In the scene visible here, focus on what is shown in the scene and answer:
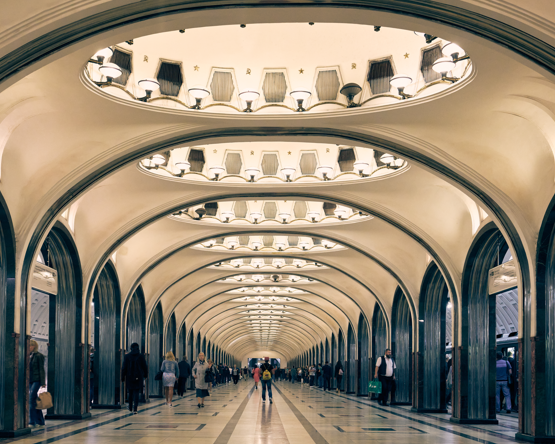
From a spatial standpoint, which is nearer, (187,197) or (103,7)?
(103,7)

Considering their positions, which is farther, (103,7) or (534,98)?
(534,98)

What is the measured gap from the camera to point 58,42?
7.16 m

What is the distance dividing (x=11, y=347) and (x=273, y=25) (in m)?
7.13

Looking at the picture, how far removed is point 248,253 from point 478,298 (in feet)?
36.0

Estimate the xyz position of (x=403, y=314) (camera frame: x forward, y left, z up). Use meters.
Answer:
(22.96, -4.57, -3.35)

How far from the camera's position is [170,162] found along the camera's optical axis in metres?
15.1

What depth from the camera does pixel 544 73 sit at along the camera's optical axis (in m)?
7.23

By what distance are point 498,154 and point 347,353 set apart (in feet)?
80.1

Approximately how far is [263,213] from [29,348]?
10.2m

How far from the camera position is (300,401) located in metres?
22.4

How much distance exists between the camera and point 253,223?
2058cm

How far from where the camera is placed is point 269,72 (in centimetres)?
1136

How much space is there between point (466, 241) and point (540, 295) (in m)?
4.61

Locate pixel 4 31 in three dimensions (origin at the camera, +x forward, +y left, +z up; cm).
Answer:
(698, 303, 211)

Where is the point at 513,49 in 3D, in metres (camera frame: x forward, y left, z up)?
(7.12, -2.65, 1.94)

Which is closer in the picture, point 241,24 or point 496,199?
point 241,24

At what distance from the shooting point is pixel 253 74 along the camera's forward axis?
1138 centimetres

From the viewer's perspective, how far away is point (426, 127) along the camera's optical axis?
11269 mm

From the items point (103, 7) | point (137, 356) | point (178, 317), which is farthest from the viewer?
point (178, 317)

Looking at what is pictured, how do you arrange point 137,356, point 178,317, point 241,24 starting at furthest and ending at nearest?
1. point 178,317
2. point 137,356
3. point 241,24

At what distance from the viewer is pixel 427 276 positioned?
19198 millimetres

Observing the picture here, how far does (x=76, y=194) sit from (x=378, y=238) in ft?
35.8
